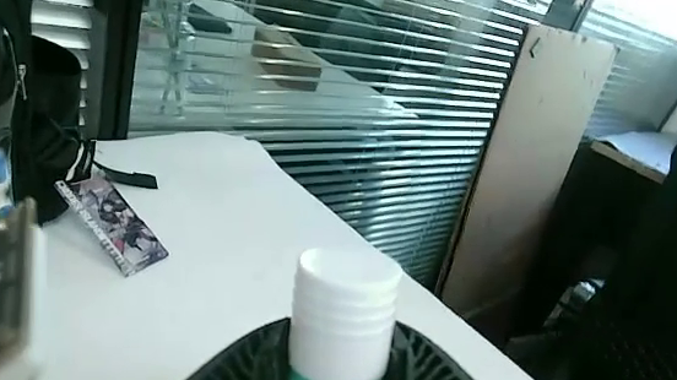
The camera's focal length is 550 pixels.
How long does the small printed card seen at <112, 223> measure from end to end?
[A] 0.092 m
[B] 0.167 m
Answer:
A
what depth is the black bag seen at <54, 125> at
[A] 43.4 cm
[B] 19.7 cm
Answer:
A
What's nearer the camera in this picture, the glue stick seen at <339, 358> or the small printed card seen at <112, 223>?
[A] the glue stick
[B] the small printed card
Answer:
A
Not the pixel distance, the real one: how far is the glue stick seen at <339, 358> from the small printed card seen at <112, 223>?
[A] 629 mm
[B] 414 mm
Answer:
B
